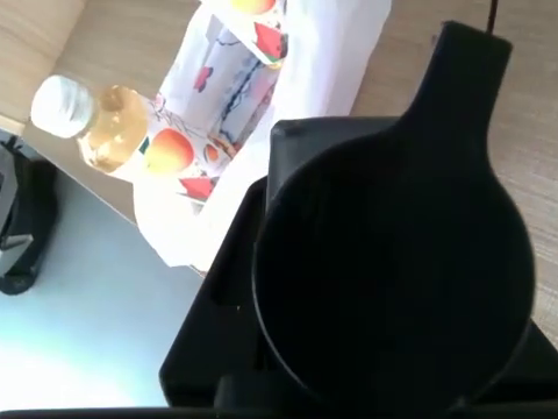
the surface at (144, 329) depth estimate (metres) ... 1.3
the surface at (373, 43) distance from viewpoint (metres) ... 0.4
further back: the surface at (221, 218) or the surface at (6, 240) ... surface at (6, 240)
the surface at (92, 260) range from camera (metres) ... 1.5
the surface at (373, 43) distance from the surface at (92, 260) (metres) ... 1.4
